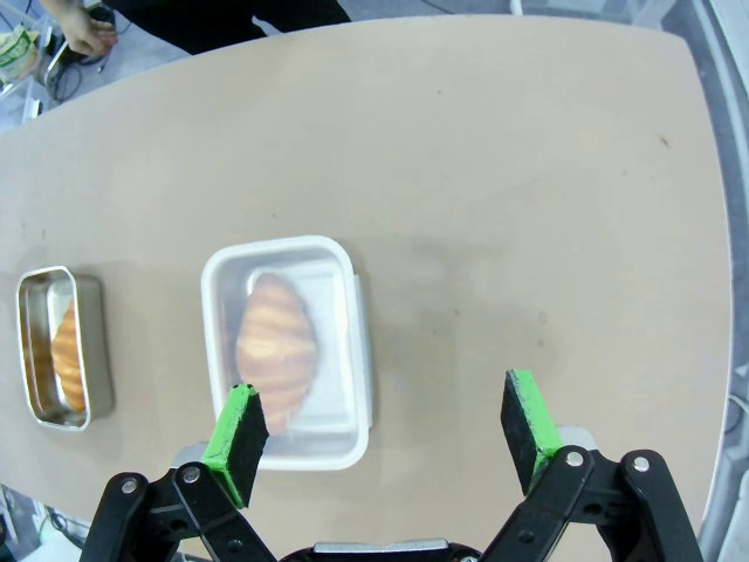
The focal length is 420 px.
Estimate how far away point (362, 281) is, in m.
0.386
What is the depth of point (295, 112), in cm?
39.3
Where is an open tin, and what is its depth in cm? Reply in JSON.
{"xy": [60, 347], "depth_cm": 38.8}
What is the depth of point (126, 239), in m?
0.420
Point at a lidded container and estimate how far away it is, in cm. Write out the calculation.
Location: (290, 349)
Edge pixels: (274, 240), (302, 469)
Size in the image = √((302 − 274)² + (469 − 240)²) = 231 px
Actual size ≈ 20.5 cm
Depth = focal length × actual size / size in the image = 420 × 20.5 / 231 = 37.3 cm
